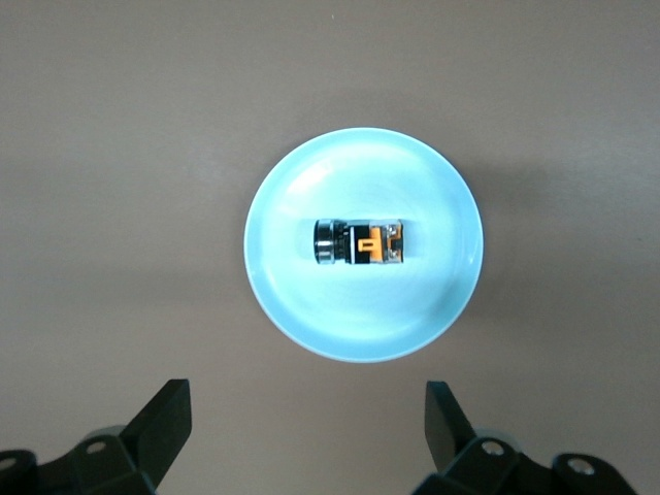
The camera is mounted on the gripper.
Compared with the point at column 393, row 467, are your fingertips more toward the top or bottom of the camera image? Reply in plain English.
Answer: The fingertips are nearer the top of the camera image than the point at column 393, row 467.
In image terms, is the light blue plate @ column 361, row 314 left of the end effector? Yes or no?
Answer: no
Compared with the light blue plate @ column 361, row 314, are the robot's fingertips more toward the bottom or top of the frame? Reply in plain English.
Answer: The robot's fingertips are closer to the bottom edge than the light blue plate @ column 361, row 314.
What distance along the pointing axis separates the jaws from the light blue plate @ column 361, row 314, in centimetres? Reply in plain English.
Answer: The light blue plate @ column 361, row 314 lies ahead of the gripper tips, along the gripper axis, by 17.1 centimetres.
